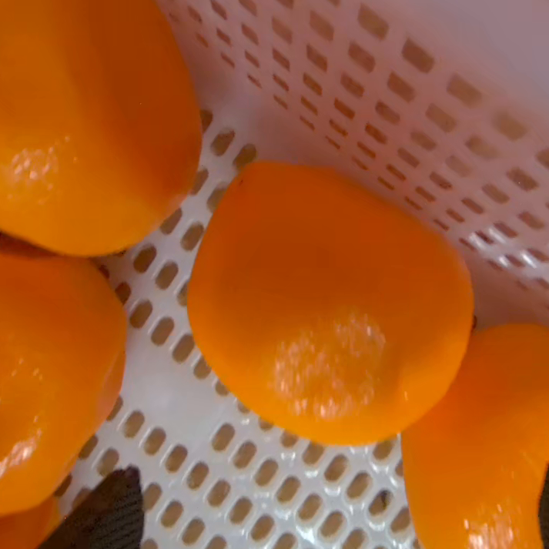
**Quick check: width of the orange at (331,291) in centimeters? Use a full sentence.**
From the image, the width of the orange at (331,291) is estimated at 6.9 centimetres.

**What's the range from the camera to the orange at (331,291) in centimeters? Use a full sentence.**
The camera sees the orange at (331,291) at a depth of 11.7 centimetres.

